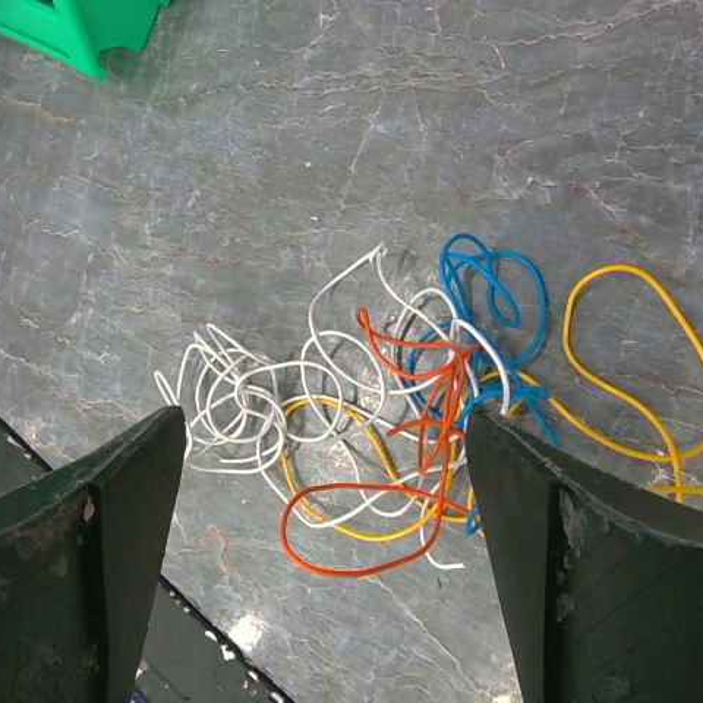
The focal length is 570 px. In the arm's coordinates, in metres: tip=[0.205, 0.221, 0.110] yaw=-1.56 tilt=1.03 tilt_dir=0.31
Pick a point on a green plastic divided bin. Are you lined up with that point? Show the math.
Green plastic divided bin: pixel (68, 30)
Where the gripper would land if it went straight down: (424, 413)
Gap right in the picture ≈ -0.157 m
Gap up in the picture ≈ 0.184 m
Picture right, in the arm's axes = (cos(yaw), sin(yaw)) = (cos(-1.56), sin(-1.56)) = (0.011, -1.000)
Picture up, in the arm's axes = (-sin(yaw), cos(yaw)) = (1.000, 0.011)
Move = gap right × picture right + gap up × picture up = -0.157 × (0.011, -1.000) + 0.184 × (1.000, 0.011) = (0.182, 0.159) m
New position = tip + move = (0.205, 0.221) + (0.182, 0.159) = (0.387, 0.380) m
Length of the move = √(0.182² + 0.159²) = 0.242 m
Lined up (within 0.02 m)? 0.242 ≥ 0.02, so no
